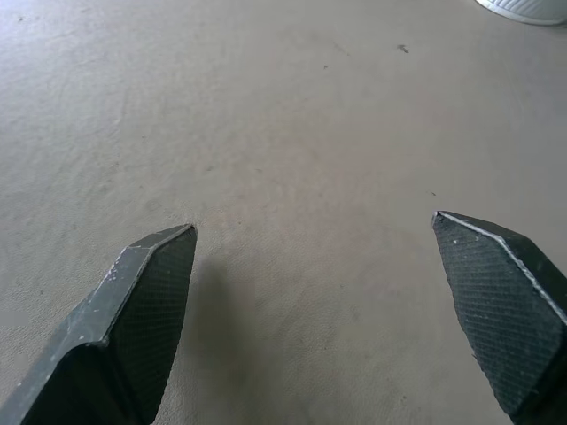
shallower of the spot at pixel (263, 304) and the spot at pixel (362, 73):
the spot at pixel (263, 304)
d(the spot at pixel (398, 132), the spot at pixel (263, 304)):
0.10m
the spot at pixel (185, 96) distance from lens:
0.15m
